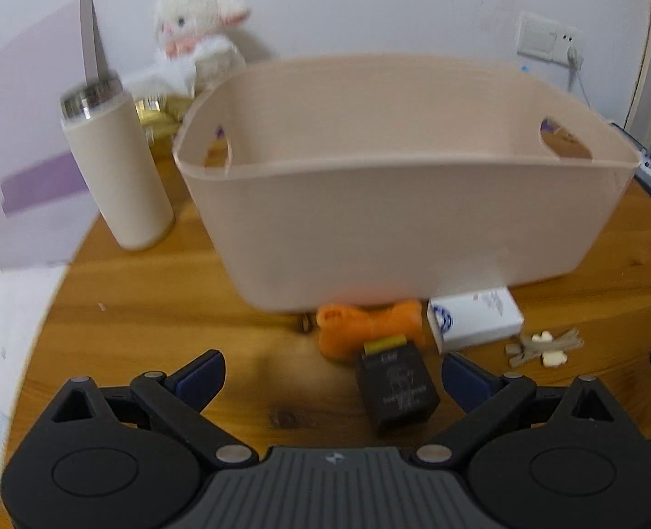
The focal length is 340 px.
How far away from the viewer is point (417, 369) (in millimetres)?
159

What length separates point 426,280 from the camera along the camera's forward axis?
19.0 centimetres

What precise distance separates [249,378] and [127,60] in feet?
2.00

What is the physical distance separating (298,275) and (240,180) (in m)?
0.07

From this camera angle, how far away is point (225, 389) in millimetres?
190

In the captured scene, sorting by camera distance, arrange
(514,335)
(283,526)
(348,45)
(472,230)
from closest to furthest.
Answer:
(283,526) → (472,230) → (514,335) → (348,45)

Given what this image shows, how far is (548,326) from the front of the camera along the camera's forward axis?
200 millimetres

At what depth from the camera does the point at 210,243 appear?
0.909ft

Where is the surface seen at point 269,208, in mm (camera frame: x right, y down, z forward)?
(-24, -24, 141)

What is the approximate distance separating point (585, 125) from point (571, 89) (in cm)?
52.8

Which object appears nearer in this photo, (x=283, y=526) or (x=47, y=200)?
(x=283, y=526)

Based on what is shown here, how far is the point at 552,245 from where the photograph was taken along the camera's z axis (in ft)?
0.59

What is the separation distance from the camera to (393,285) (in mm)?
190

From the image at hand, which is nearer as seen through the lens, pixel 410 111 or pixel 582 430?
pixel 582 430

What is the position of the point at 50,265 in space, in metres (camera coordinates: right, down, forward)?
(-0.669, -0.003, 0.630)

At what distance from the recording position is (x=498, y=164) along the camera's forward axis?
12.7cm

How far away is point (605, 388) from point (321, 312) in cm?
15.0

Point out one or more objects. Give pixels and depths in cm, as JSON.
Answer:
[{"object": "bench", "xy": [152, 322], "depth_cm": 22.5}, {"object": "black box", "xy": [396, 393], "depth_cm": 15.1}]
